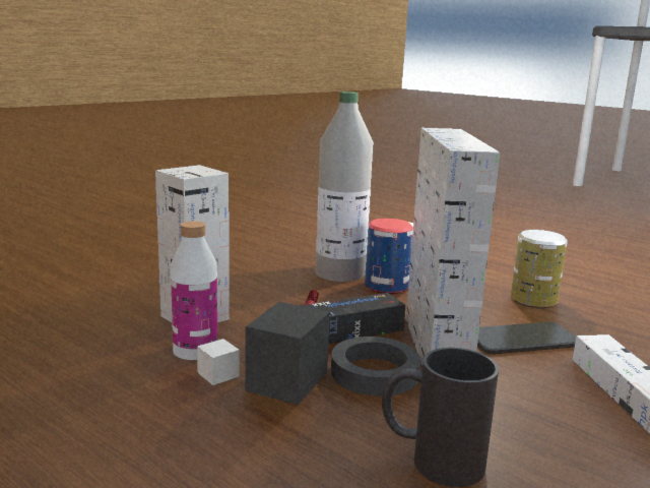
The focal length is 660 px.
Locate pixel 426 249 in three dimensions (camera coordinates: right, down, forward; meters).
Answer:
(0.128, 0.007, 0.829)

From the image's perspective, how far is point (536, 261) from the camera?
1011 millimetres

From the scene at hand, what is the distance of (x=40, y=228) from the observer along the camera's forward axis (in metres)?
1.346

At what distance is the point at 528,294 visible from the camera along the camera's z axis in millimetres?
1029

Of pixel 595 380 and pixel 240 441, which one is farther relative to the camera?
pixel 595 380

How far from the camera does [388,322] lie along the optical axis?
91.7 cm

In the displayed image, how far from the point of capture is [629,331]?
960mm

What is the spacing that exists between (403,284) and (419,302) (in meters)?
0.208

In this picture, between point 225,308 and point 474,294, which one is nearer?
point 474,294

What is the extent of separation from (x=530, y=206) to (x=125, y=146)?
1.429 m

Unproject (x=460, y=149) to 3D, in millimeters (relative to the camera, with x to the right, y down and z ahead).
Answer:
(148, -102, 713)

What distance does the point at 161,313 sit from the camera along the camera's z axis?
37.13 inches

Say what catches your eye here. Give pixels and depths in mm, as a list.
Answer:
- cube (218, 361): 763 mm
- box (450, 239): 737 mm

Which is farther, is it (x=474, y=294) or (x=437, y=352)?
(x=474, y=294)

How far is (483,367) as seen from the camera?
0.627m

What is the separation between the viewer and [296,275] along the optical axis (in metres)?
1.138

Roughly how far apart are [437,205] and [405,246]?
28.6cm

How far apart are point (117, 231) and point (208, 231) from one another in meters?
0.536
